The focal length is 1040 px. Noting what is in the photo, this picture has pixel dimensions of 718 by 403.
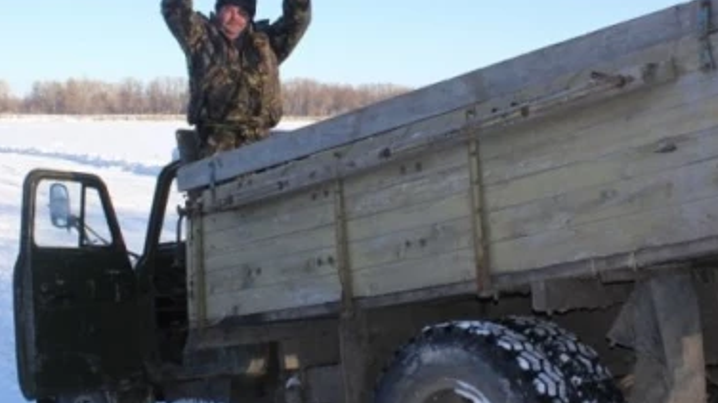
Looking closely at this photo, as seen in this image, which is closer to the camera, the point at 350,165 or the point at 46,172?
the point at 350,165

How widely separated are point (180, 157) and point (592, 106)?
3.33m

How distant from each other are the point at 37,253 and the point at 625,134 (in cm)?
378

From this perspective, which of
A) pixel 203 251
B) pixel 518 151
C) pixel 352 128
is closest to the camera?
pixel 518 151

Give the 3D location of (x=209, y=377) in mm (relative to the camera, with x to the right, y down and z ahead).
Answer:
(-843, 989, 5883)

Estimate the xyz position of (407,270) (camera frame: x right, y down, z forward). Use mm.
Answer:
(202, 284, 4301)

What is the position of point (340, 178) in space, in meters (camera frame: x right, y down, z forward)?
(-0.08, -0.10, 4.57)

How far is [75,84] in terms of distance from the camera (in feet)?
260

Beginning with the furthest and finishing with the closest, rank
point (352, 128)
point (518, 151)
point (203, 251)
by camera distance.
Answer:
point (203, 251) → point (352, 128) → point (518, 151)

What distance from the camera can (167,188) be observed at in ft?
20.8

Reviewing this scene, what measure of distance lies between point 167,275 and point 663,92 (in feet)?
12.7

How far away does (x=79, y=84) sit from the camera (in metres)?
79.3

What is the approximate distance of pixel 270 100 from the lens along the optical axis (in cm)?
649

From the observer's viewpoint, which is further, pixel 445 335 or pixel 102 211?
pixel 102 211

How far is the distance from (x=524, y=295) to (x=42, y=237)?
3070 millimetres

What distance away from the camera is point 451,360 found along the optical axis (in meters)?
3.93

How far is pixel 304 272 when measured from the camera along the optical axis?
485 cm

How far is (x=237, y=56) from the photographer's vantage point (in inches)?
253

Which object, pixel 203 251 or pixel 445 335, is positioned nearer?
pixel 445 335

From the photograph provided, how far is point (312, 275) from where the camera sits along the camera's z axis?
15.7 ft

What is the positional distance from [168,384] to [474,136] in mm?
3107

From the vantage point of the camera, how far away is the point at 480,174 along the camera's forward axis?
3980mm

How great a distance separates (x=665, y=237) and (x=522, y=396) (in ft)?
2.49
